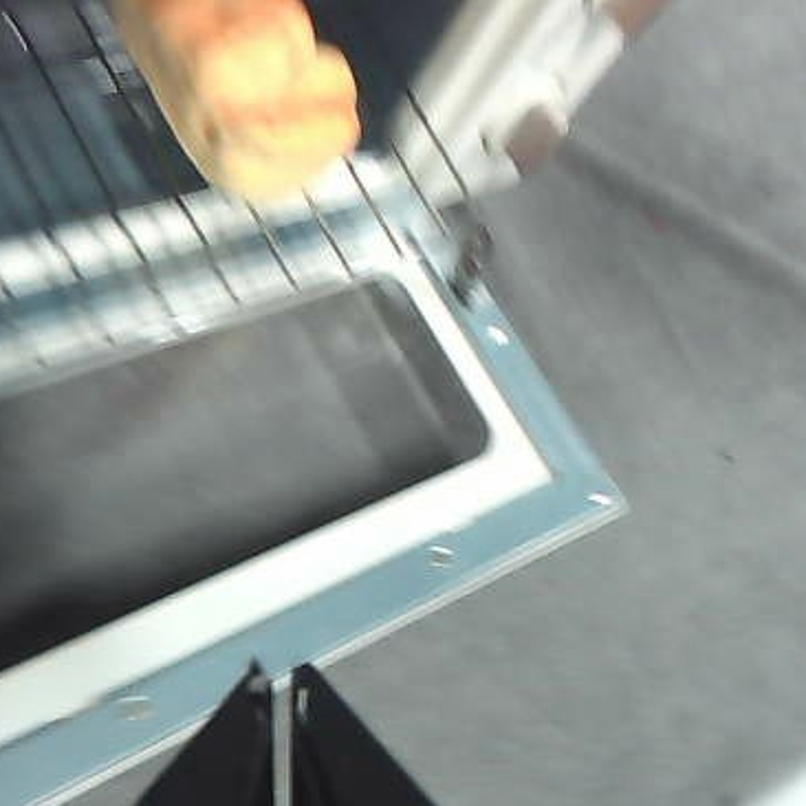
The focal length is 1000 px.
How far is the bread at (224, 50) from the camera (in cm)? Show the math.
Physical span ≈ 5.3 cm
Endpoints: (157, 96), (300, 0)
Span in the image = √((300 - 157)² + (96 - 0)²) = 172 px
Depth = focal length × physical span / span in the image = 1000 × 5.3 / 172 = 30.8 cm
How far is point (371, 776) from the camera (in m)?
0.09
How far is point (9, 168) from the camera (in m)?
0.38
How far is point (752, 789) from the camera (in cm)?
40.5
